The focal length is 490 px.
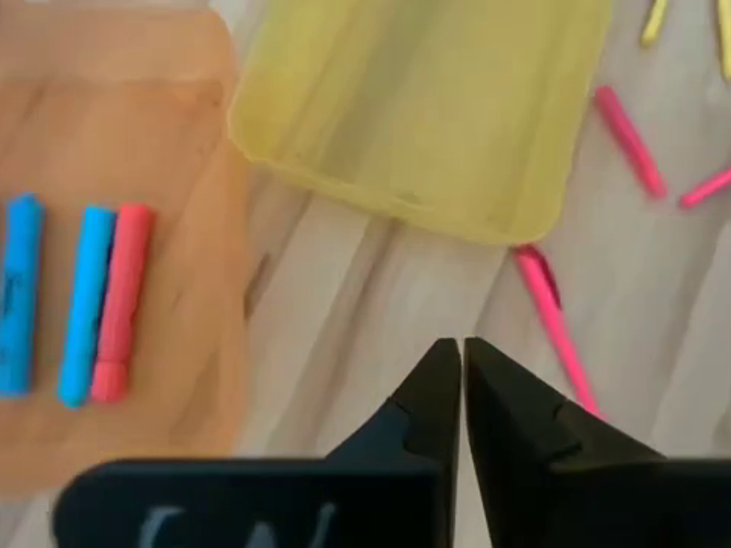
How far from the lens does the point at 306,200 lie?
0.334 metres

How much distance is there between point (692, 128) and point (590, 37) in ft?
0.331

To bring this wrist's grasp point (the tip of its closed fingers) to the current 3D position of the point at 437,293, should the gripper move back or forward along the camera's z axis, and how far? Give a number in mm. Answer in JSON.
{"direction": "forward", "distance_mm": 219}

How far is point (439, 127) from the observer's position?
338 mm

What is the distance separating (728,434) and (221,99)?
0.418m

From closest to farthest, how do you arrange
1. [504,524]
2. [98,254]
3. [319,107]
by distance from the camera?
[504,524] → [98,254] → [319,107]

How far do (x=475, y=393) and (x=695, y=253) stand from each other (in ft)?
1.065

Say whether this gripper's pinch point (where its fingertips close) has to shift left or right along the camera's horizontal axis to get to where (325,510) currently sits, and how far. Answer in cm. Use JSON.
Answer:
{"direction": "left", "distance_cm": 2.5}

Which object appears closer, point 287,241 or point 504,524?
point 504,524

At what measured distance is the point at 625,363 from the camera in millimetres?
321

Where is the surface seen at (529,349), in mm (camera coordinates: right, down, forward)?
(111, 51, 323)

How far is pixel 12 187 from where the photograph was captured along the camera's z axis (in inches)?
13.18

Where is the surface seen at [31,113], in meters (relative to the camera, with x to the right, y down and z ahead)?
(-0.213, -0.103, 0.340)

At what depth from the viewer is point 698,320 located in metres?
0.323

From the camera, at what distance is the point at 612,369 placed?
0.321 metres

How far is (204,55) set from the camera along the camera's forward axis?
0.344 metres

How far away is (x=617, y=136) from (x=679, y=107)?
0.184 feet

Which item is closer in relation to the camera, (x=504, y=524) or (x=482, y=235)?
(x=504, y=524)

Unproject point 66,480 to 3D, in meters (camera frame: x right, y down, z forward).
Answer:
(-0.179, 0.125, 0.314)

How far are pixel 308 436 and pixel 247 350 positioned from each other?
0.067 m

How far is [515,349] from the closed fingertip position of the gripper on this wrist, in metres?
0.232

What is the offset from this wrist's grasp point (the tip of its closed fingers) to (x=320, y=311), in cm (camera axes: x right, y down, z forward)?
(-5.0, 0.4, 21.9)

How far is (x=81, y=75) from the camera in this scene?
343 mm

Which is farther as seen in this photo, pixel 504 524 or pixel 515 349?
pixel 515 349

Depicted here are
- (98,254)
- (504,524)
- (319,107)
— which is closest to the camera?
(504,524)

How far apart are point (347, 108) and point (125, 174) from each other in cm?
15.1

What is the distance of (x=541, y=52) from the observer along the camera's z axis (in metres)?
0.342
